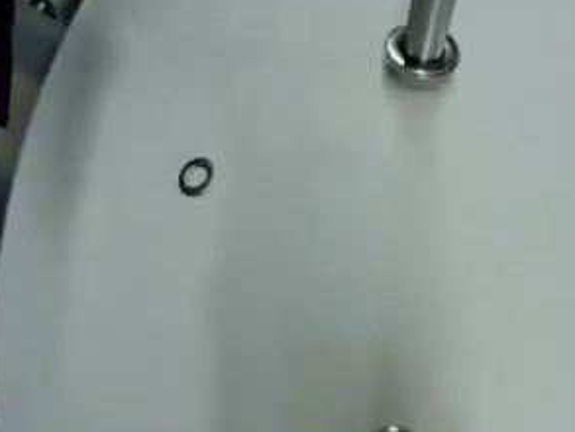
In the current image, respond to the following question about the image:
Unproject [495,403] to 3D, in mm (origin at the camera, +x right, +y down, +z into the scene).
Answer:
(82, 76, 141)

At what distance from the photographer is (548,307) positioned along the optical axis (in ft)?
0.49

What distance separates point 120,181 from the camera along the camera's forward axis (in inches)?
8.12

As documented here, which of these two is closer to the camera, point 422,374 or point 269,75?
point 422,374

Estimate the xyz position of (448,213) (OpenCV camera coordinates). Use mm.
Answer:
(70, -2, 172)

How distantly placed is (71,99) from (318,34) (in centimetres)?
15.9

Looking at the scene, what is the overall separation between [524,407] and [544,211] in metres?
0.09

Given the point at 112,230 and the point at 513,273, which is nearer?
the point at 513,273

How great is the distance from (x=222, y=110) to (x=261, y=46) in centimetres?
4.6

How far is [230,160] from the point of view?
198mm

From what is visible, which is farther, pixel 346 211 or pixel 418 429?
pixel 346 211

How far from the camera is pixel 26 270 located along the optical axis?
20.2 cm

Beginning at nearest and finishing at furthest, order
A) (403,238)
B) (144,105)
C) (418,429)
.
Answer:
1. (418,429)
2. (403,238)
3. (144,105)

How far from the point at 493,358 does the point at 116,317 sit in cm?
17.0

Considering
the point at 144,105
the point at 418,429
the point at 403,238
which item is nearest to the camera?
the point at 418,429

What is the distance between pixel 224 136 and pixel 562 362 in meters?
0.19

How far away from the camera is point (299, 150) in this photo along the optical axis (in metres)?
0.19

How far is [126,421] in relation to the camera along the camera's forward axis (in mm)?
165

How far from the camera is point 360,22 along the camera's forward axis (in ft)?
0.71

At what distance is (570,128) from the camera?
17.7cm

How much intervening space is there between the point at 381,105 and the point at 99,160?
0.15 metres

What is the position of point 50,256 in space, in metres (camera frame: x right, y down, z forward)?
(-0.132, 0.017, 0.201)

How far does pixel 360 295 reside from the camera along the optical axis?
0.17 meters
